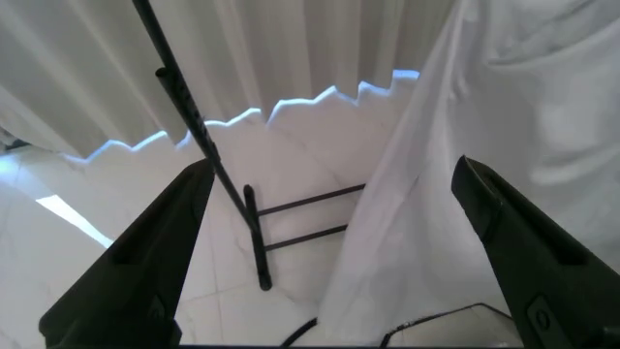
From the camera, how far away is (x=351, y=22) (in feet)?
3.924

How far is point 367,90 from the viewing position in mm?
1491

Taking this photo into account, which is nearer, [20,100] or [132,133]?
[20,100]

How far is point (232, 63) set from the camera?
124.4 centimetres

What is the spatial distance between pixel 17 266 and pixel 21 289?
9.9 cm

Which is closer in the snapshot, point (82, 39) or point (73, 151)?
point (82, 39)

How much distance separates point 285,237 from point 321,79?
28.32 inches

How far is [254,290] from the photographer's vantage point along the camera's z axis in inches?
41.33

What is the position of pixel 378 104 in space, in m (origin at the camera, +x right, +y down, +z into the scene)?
(0.324, -0.330, 1.458)

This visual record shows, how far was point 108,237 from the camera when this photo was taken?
1.172 m

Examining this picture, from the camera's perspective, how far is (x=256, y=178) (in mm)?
1286

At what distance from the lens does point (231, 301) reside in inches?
40.72

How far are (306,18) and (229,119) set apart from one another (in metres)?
0.559

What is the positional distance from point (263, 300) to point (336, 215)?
38.9 cm

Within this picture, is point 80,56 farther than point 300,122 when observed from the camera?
No

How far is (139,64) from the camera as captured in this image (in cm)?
111.1

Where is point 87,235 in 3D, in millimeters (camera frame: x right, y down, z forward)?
(-836, 225, 1185)

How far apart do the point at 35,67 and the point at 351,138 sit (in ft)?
3.817

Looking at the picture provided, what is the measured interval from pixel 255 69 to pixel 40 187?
40.61 inches

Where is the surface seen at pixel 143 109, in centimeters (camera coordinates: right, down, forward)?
(-66.7, -27.1, 127.3)

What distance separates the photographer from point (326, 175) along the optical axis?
1275 millimetres
